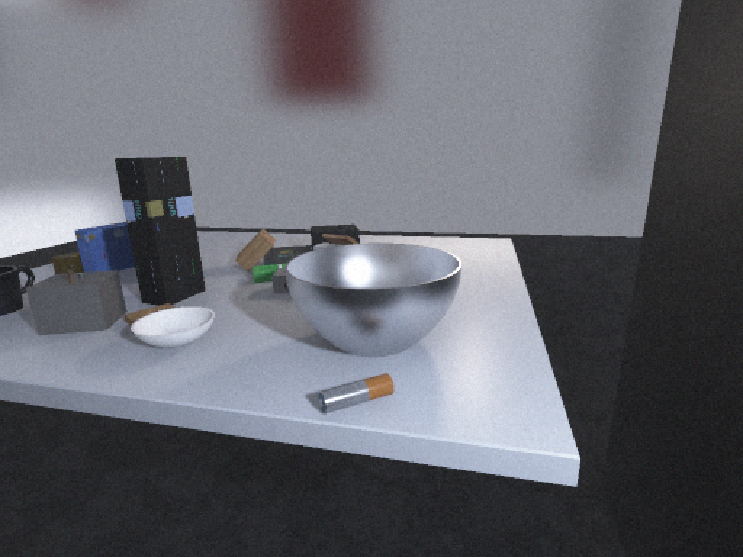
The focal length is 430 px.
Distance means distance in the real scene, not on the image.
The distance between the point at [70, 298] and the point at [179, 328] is 14.9 centimetres.
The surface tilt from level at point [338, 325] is 66 degrees.
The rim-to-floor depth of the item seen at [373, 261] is 10.0 centimetres.
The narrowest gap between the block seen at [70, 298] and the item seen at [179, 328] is 7.0 centimetres.
